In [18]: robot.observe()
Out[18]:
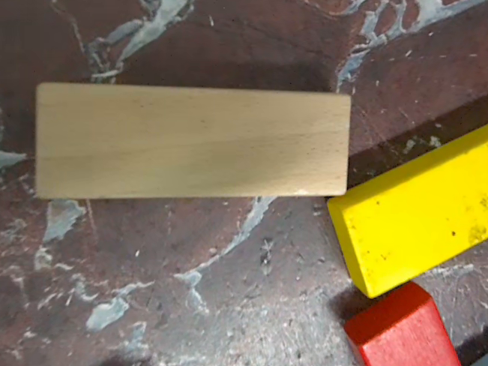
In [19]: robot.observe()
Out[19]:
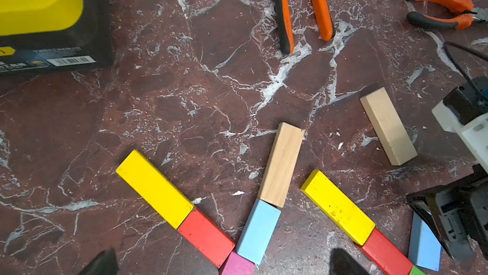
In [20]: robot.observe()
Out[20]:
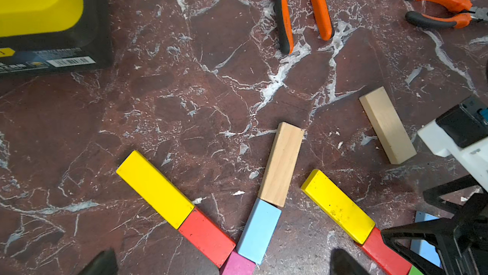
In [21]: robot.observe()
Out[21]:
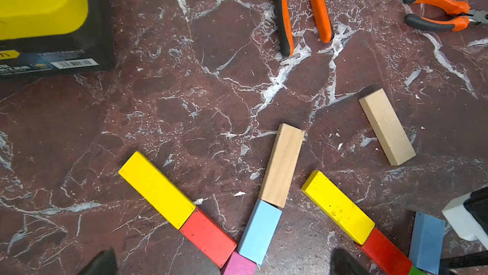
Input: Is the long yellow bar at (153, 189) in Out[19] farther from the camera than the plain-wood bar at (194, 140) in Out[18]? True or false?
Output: True.
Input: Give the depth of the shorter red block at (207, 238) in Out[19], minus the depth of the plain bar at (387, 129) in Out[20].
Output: -0.04 m.
